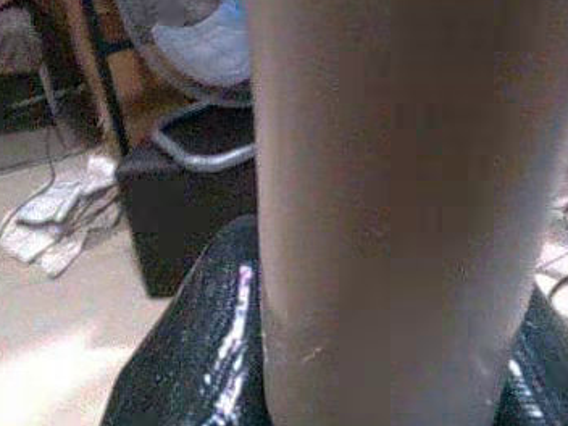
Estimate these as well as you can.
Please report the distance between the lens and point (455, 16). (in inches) Approximately 1.9 in.
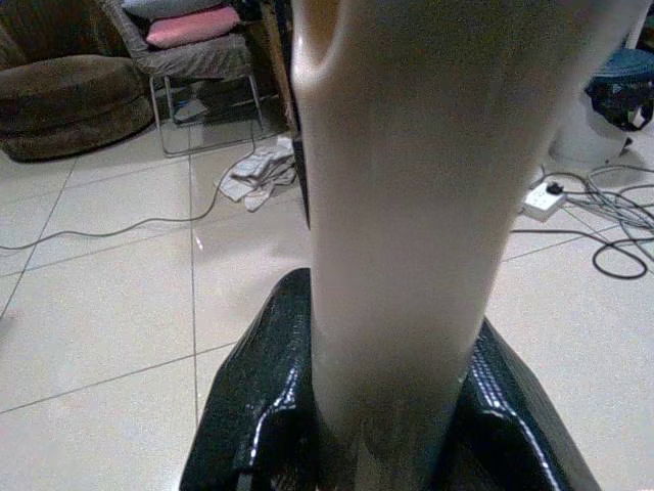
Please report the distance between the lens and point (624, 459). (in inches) Approximately 26.0 in.
